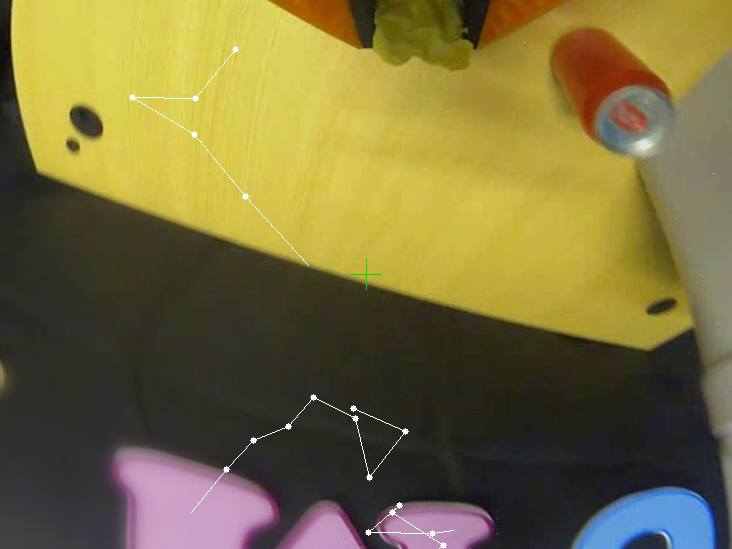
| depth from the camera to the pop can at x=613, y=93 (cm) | 17 |
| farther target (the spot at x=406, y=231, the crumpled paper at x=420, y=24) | spot at x=406, y=231 |
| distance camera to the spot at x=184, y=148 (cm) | 41 |
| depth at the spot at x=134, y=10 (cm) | 26 |
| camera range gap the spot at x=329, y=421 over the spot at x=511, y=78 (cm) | 12 |
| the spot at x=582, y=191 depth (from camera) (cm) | 36 |
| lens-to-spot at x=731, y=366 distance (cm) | 15 |
